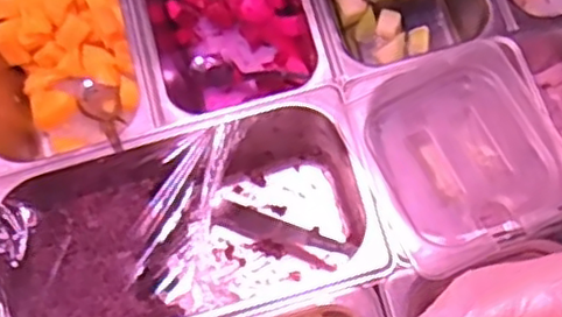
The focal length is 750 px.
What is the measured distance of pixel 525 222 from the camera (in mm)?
578

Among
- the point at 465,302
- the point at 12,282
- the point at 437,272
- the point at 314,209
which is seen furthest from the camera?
the point at 314,209

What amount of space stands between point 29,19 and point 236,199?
26.9cm

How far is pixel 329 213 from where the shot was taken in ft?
2.376

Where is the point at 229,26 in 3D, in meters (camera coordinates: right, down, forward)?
(-0.052, -0.136, 0.782)

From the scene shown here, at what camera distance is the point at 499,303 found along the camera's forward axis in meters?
0.303

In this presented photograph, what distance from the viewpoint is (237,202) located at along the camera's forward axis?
0.743 metres

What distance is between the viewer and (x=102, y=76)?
78.1cm

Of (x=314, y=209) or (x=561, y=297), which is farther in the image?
(x=314, y=209)

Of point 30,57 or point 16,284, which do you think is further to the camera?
point 30,57

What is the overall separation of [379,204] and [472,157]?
3.52 inches

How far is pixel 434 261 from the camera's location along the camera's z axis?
0.580m

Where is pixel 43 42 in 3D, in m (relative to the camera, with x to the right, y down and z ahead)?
(-0.235, -0.115, 0.779)

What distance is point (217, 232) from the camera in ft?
2.389

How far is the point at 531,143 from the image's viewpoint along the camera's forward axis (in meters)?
0.610

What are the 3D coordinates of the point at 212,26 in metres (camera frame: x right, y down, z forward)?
(-0.071, -0.139, 0.802)

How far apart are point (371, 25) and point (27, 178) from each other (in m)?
0.364

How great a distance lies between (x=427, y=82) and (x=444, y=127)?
0.142ft

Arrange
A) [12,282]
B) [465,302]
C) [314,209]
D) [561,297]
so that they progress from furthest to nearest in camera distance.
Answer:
[314,209], [12,282], [465,302], [561,297]

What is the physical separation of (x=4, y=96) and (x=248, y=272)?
0.304 m

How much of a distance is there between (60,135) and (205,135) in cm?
18.9

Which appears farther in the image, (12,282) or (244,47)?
(244,47)

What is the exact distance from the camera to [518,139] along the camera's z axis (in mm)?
614
